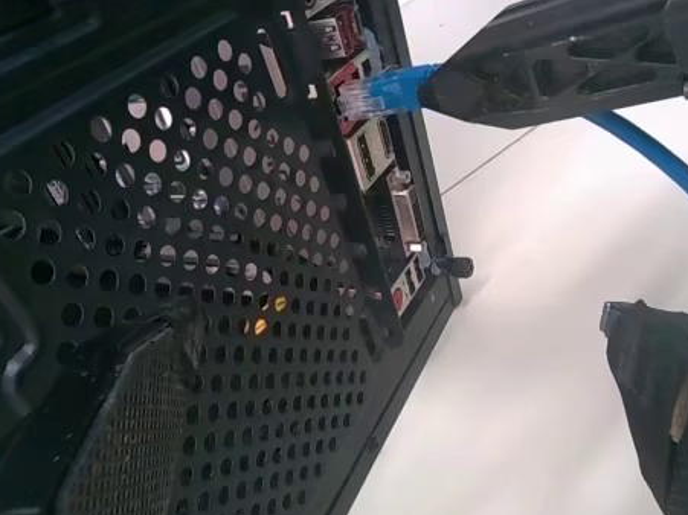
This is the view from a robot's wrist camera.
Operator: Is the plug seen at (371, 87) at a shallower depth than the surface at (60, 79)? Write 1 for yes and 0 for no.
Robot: 0
